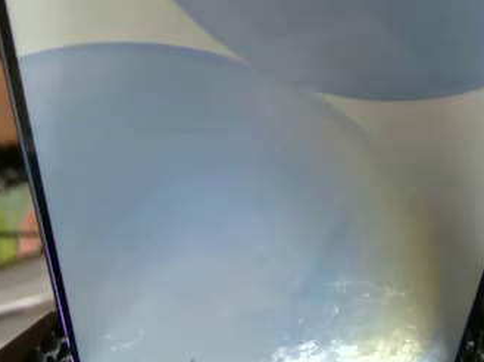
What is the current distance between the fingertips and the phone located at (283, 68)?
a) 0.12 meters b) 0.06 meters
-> b
